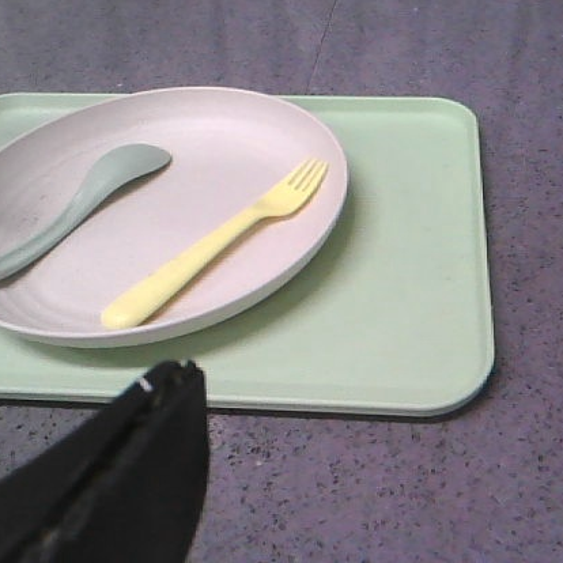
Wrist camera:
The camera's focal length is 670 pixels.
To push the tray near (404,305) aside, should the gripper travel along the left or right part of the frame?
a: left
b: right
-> b
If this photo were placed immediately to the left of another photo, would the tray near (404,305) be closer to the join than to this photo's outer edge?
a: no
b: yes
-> b
